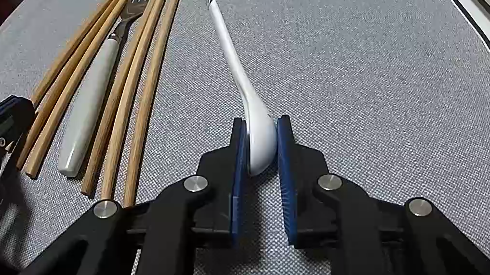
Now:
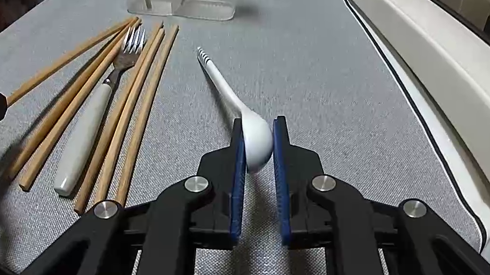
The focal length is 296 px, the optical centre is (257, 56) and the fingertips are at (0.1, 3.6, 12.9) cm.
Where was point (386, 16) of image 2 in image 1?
out of view
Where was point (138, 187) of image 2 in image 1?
[153, 153]
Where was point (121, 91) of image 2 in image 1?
[130, 43]
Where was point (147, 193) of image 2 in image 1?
[163, 160]
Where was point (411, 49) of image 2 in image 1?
out of view
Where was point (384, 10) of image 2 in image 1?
out of view
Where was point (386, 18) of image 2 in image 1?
out of view
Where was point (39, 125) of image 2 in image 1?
[45, 100]
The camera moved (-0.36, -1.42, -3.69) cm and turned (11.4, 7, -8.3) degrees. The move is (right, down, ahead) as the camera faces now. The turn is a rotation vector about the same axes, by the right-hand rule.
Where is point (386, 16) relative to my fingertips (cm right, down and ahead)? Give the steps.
Same point in image 1: out of view, so can't triangulate
Depth ≈ 31.8 cm
Right of the camera ≈ 14.8 cm
Down from the camera ≈ -4.6 cm
Offset = (right, down, depth) − fingertips = (14.8, -4.6, 31.8) − (0.1, 3.6, 12.9) = (14.7, -8.2, 18.9) cm
Between the fingers? no
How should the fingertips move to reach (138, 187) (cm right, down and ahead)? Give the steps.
Same point in image 1: (153, 153)
Lens distortion: too large to triangulate
Depth ≈ 14.7 cm
Right of the camera ≈ -6.8 cm
Down from the camera ≈ 7.5 cm
Offset = (right, down, depth) − fingertips = (-6.8, 7.5, 14.7) − (0.1, 3.6, 12.9) = (-6.9, 3.9, 1.8) cm
Between the fingers? no
